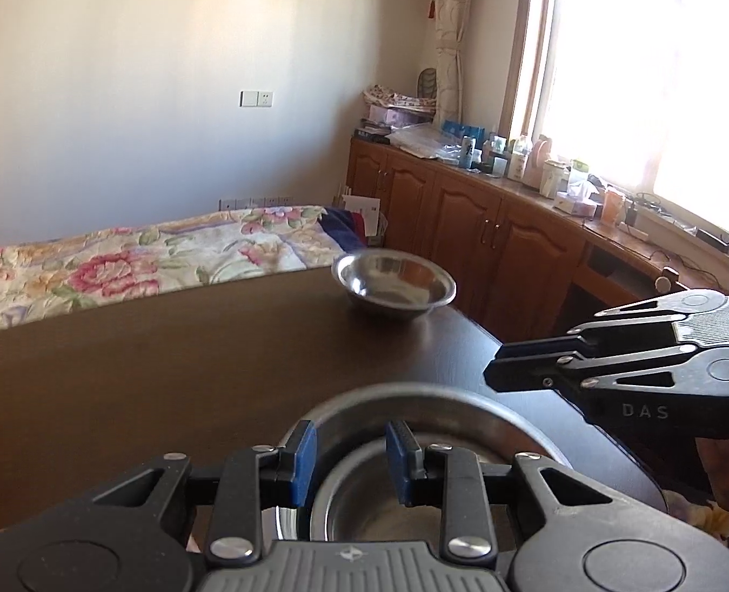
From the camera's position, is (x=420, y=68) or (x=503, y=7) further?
(x=420, y=68)

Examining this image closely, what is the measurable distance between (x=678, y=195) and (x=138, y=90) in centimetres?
242.5

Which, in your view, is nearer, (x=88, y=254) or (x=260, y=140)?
(x=88, y=254)

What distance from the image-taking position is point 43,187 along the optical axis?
57.63 inches

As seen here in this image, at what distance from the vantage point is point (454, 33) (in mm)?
1789

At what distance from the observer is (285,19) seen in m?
1.732

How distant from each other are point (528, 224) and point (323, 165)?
4.345 ft

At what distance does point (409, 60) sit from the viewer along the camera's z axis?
85.52 inches

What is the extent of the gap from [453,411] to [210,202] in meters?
2.095

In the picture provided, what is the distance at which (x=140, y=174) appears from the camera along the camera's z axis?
1.746 metres

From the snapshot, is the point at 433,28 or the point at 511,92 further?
the point at 433,28

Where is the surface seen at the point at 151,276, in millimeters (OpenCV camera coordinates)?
(-568, -64, 974)

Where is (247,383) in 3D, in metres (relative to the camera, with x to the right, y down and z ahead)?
(-0.094, 0.070, 0.309)

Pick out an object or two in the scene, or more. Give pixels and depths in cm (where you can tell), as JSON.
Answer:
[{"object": "smaller bowl", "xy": [366, 507]}, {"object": "small steel bowl", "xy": [393, 283], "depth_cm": 47.6}, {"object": "dark wooden tabletop", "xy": [107, 394], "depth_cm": 26.9}, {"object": "large bowl", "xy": [435, 399], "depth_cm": 21.2}, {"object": "floral cover", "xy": [96, 265], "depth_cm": 98.5}]

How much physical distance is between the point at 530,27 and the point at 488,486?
7.043 ft

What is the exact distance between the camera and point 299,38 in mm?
1824

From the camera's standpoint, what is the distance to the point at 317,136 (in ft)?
7.097

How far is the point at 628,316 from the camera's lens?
0.639 feet
